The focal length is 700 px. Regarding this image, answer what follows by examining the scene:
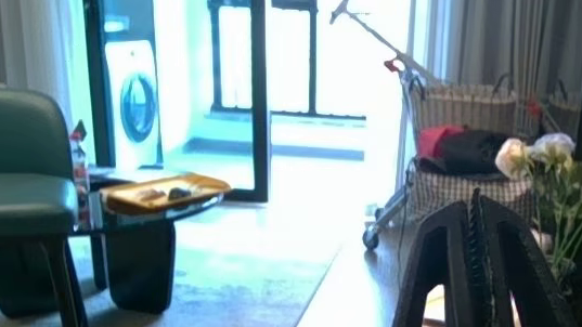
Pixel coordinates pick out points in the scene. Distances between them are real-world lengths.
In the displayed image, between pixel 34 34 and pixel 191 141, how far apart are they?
108.3 centimetres

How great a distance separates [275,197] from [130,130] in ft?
3.038

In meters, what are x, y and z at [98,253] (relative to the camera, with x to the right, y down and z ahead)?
(-0.728, 0.353, 2.808)

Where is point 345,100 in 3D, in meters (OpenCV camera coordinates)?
(0.332, -0.380, 4.311)

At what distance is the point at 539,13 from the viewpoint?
3432mm

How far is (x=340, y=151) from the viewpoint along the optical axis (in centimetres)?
466.5

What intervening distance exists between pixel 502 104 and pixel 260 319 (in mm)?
1216

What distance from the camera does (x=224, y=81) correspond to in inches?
176.29

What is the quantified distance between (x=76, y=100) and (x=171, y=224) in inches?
74.48

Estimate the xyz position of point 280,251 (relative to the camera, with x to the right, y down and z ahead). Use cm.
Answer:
(-4.9, 40.9, 326.6)

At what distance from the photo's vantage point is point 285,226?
3.650m

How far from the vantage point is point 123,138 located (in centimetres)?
426.0

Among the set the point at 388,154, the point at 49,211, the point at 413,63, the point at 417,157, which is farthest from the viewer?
the point at 388,154

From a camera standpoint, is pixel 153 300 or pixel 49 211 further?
pixel 153 300

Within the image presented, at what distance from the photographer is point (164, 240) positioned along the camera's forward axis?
2.555 metres

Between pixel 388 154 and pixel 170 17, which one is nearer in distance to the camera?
pixel 388 154

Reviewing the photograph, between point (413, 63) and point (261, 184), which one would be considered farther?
point (261, 184)

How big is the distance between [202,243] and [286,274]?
56.9 centimetres

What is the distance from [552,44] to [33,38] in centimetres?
275.9

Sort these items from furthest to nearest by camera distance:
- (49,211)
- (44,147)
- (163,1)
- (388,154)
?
(163,1)
(388,154)
(44,147)
(49,211)

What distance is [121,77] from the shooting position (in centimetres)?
430.6

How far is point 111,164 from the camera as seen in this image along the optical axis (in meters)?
4.245

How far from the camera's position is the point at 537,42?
3.478 metres
